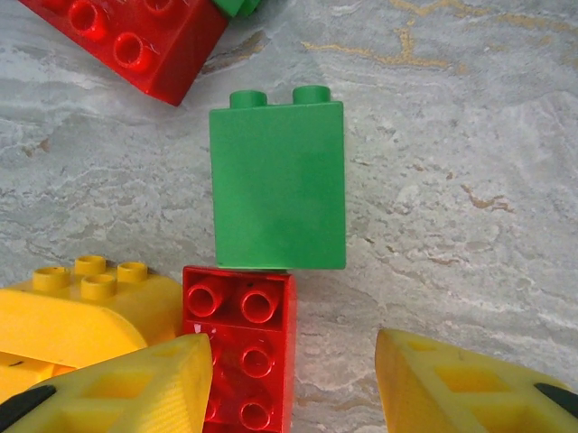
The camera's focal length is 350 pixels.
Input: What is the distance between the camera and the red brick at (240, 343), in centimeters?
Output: roughly 10.1 centimeters
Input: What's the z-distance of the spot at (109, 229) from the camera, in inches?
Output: roughly 5.0 inches
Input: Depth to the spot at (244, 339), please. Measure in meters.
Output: roughly 0.100 meters
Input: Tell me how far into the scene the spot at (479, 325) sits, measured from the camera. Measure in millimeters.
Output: roughly 108 millimeters
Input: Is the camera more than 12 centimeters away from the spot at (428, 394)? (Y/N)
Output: N
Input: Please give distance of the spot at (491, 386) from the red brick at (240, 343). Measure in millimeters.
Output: roughly 63 millimeters
